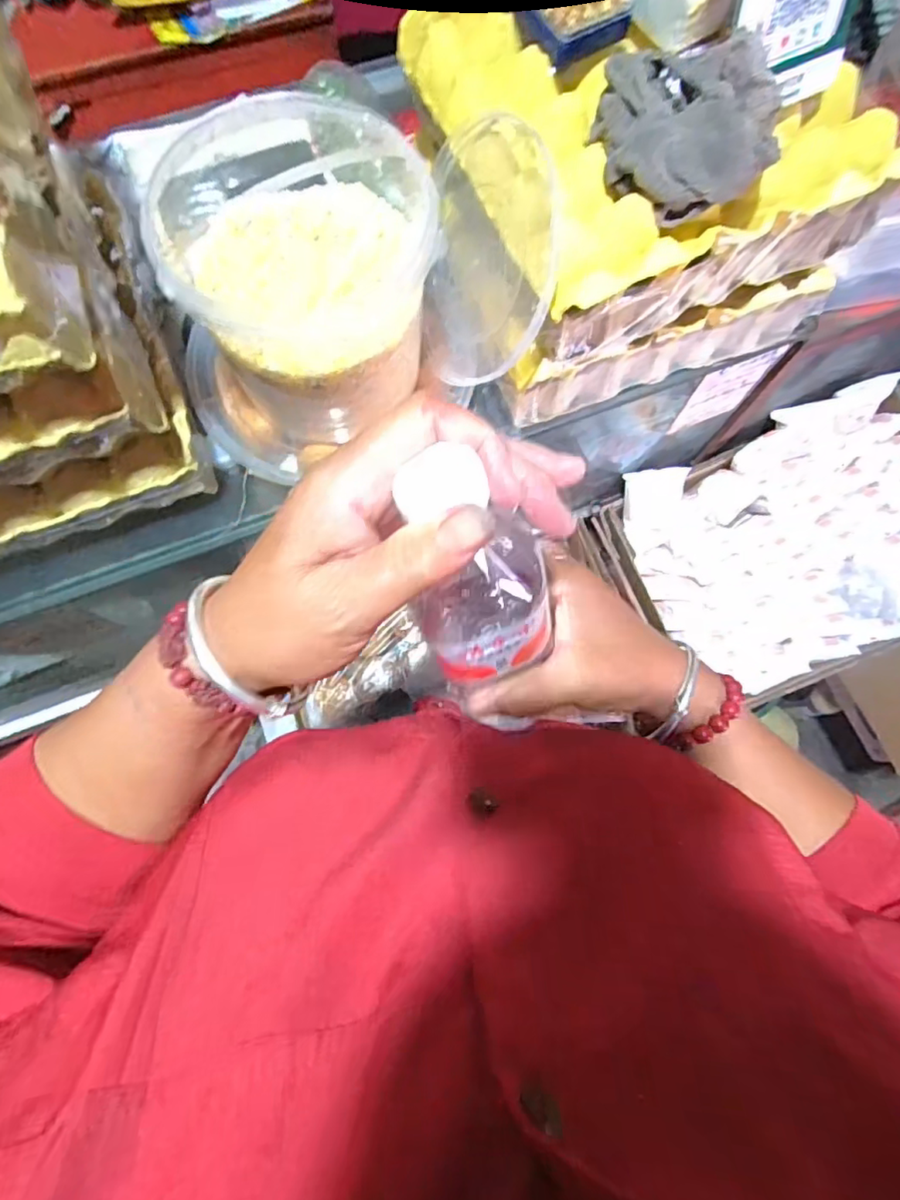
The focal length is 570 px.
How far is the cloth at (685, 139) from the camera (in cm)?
36.5
